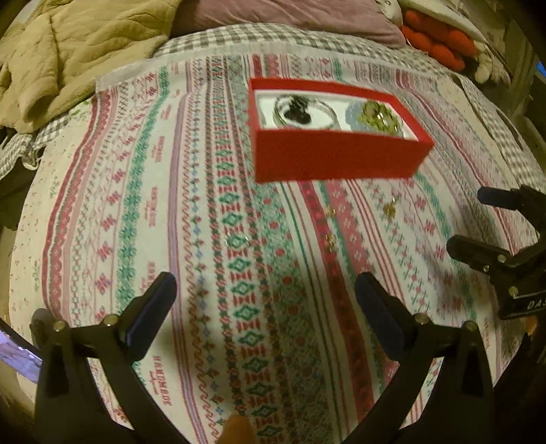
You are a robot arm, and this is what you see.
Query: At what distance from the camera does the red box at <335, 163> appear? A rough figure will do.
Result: 17 cm
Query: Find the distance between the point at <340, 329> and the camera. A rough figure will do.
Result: 13 cm
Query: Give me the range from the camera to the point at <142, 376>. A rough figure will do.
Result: 10 cm
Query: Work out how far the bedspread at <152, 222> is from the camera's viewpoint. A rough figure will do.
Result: 16 cm
